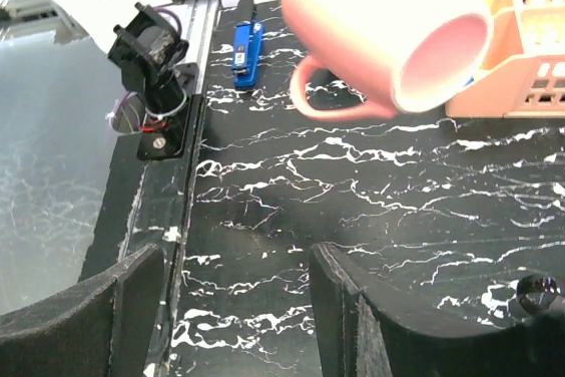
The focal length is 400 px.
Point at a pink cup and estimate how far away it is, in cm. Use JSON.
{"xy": [401, 29], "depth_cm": 18.0}
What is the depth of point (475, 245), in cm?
39.8
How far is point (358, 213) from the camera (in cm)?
44.6
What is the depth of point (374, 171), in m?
0.47
